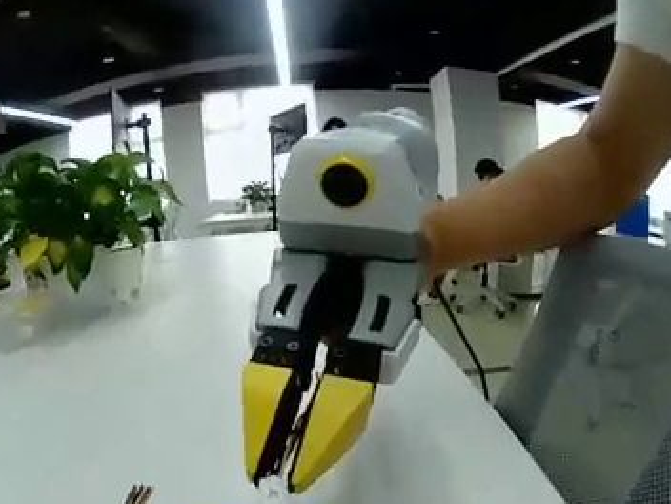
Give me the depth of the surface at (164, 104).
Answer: 530.2 centimetres.
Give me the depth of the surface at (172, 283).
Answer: 85.4 centimetres.
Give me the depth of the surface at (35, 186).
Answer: 51.3 centimetres.
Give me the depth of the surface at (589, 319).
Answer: 25.9 centimetres.
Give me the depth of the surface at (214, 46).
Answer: 412.3 centimetres.
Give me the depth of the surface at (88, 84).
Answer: 424.3 centimetres.
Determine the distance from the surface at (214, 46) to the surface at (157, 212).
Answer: 428.3 centimetres.
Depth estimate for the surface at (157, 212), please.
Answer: 69.1 centimetres.
